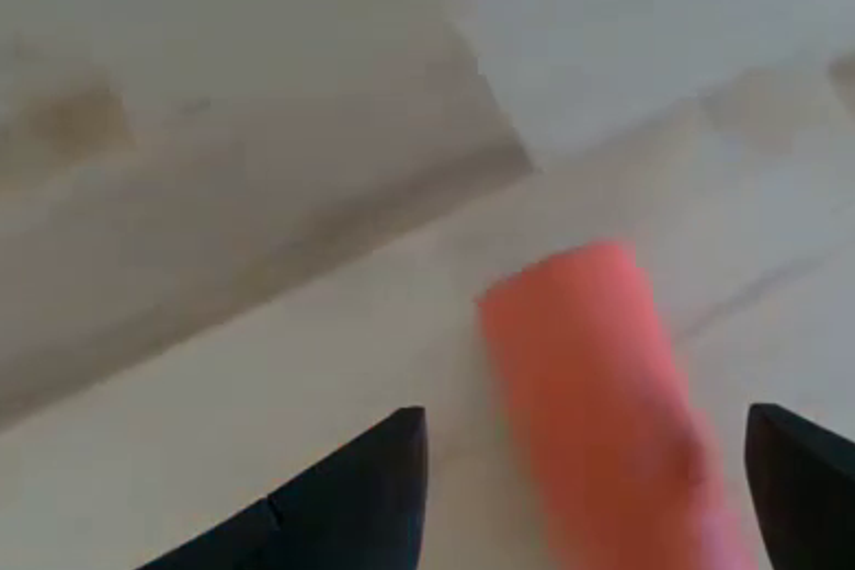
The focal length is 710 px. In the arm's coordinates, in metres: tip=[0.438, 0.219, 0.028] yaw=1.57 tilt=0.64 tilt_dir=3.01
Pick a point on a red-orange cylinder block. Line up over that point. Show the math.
Red-orange cylinder block: at (612, 443)
Where the gripper would land: (576, 443)
Gap right in the picture ≈ 0.006 m
Gap up in the picture ≈ -0.001 m
Picture right, in the arm's axes = (cos(yaw), sin(yaw)) = (cos(1.57), sin(1.57)) = (0.001, 1.000)
Picture up, in the arm's axes = (-sin(yaw), cos(yaw)) = (-1.000, 0.001)
Move = gap right · picture right + gap up · picture up = 0.006 · (0.001, 1.000) + (-0.001) · (-1.000, 0.001) = (0.001, 0.006) m
Target = tip + move = (0.438, 0.219) + (0.001, 0.006) = (0.439, 0.225) m
Distance to move = √(0.001² + 0.006²) = 0.006 m
Lined up to begin with (within 0.02 m)? 0.006 < 0.02, so yes
